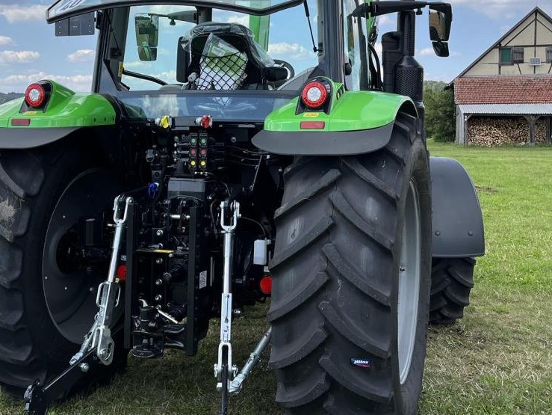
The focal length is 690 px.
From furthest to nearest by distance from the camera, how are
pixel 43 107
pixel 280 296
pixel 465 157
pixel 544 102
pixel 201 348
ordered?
pixel 544 102 > pixel 465 157 > pixel 201 348 > pixel 43 107 > pixel 280 296

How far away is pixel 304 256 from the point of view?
2.81 metres

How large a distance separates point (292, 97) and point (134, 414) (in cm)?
181

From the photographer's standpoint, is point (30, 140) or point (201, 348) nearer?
point (30, 140)

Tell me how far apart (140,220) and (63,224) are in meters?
0.41

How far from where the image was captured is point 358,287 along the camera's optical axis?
2740 millimetres

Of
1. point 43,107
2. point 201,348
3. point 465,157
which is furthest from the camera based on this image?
point 465,157

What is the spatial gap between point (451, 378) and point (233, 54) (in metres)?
2.31

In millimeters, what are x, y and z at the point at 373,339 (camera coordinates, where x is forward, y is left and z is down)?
(2774, -382, 519)

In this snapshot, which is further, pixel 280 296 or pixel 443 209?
pixel 443 209

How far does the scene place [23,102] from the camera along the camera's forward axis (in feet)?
11.4

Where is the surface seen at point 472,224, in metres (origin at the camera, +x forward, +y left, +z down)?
(4.75, -1.33, 0.11)

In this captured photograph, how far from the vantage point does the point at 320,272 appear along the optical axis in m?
2.77

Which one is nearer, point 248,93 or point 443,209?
point 248,93

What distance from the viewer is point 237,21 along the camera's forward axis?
3879mm

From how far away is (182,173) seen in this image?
345cm

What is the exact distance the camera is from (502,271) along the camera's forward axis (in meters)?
7.48

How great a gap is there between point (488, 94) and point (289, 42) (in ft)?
129

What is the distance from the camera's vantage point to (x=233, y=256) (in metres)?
3.44

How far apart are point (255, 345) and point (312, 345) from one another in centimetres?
210

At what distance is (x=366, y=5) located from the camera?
4147 millimetres

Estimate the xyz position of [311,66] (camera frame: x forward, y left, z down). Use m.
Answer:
(3.67, -0.19, -0.76)

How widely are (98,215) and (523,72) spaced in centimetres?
4131
